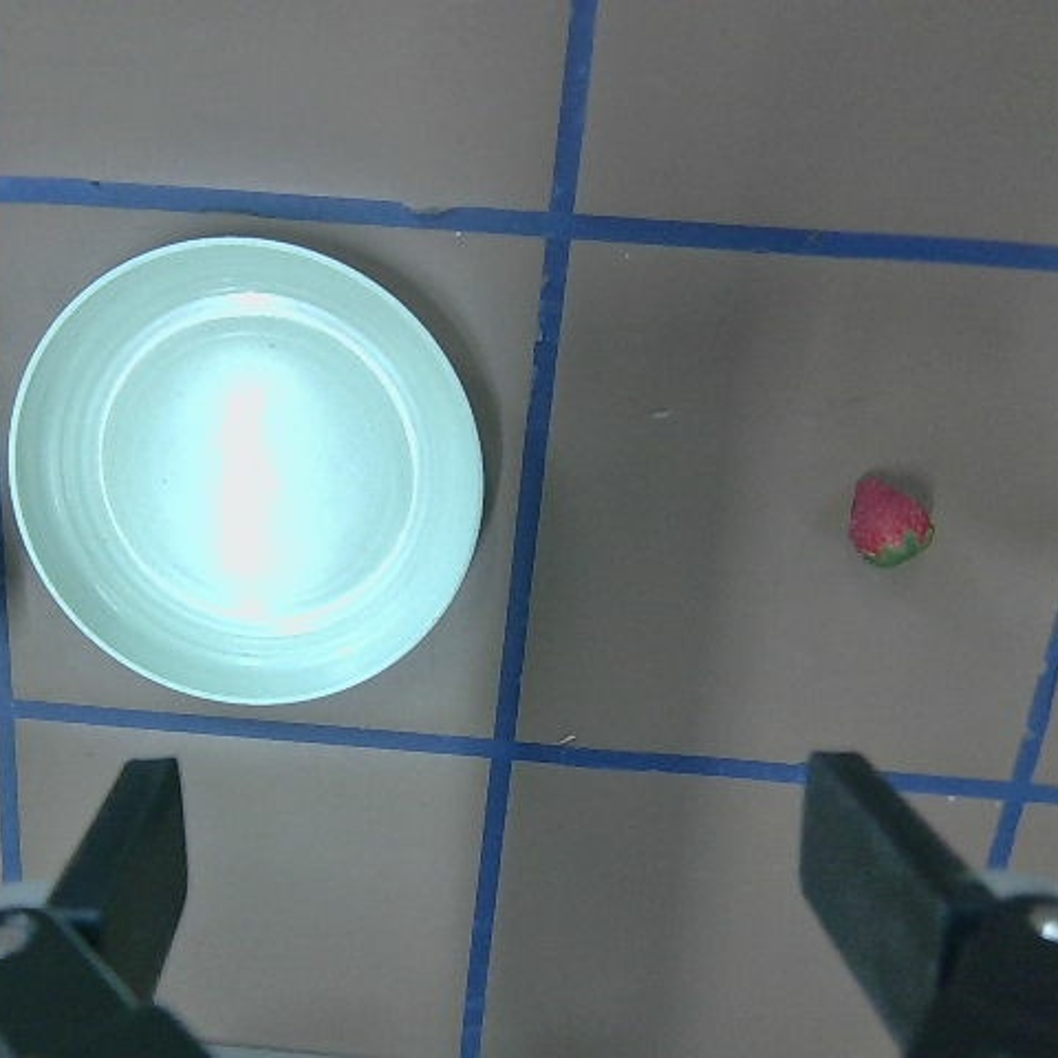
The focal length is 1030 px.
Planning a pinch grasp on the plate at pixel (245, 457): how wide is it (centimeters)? 19.5 cm
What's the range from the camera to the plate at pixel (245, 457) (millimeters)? 439 mm
